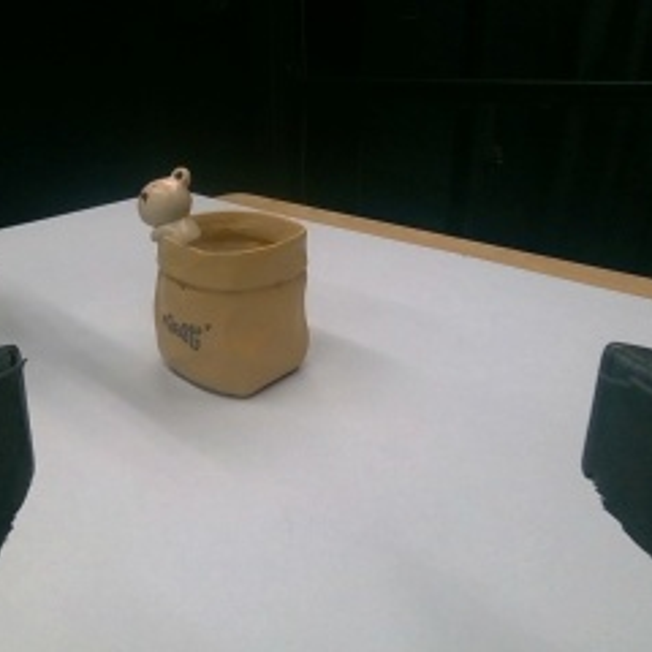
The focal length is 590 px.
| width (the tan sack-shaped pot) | 7.6 cm |
